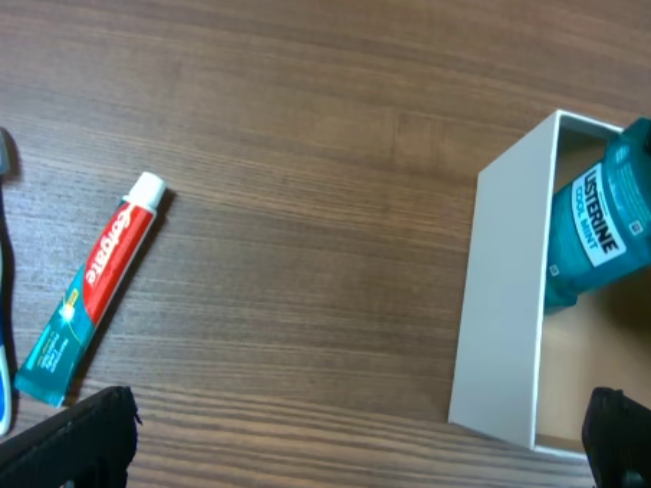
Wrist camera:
I'd like the distance from the camera to the brown wooden table located at (332, 129). (Unit: mm)
Not visible? Then just say 'none'. Answer: 348
Give the pixel coordinates of the white printed label. Not visible? Then just say 'none'. Answer: (598, 221)
